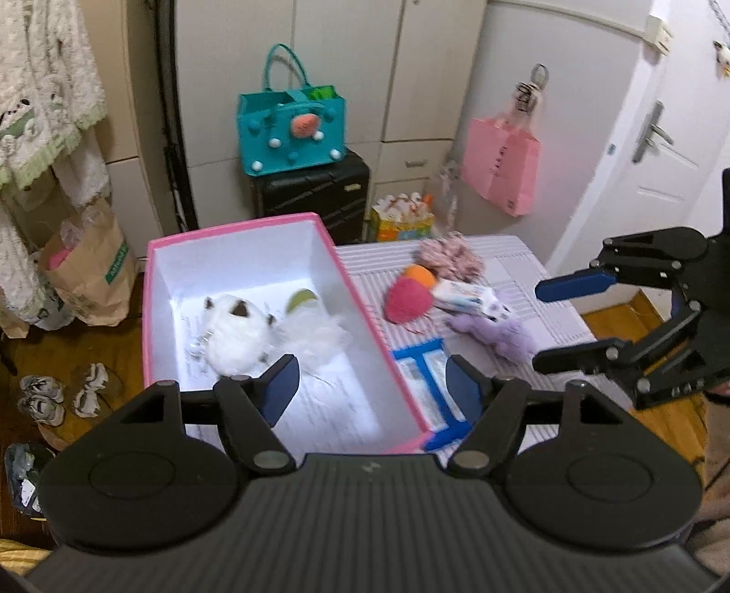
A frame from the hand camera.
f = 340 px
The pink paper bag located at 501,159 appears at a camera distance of 99.9 cm.
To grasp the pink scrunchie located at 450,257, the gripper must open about 9.6 cm.
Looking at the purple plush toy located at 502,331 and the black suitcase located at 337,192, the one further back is the black suitcase.
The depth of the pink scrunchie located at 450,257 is 48.4 cm.
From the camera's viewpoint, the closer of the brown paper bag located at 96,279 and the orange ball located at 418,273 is the orange ball.
